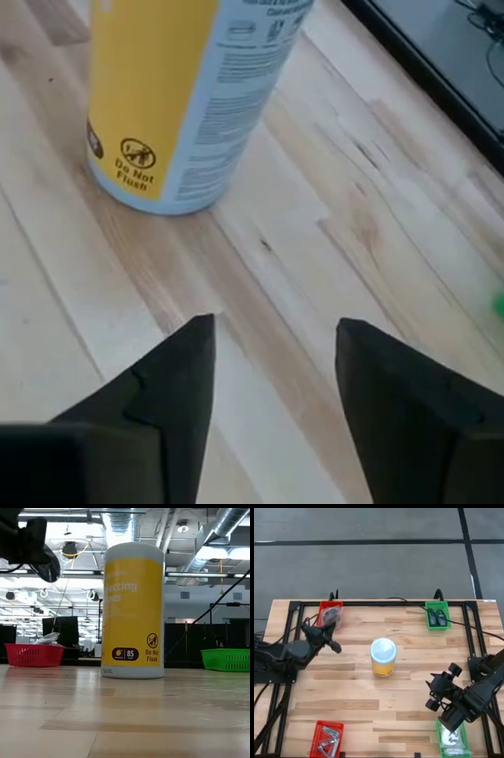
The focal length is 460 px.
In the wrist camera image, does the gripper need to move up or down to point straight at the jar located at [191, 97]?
Up
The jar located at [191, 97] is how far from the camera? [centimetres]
23.0 cm
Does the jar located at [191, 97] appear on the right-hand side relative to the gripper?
No
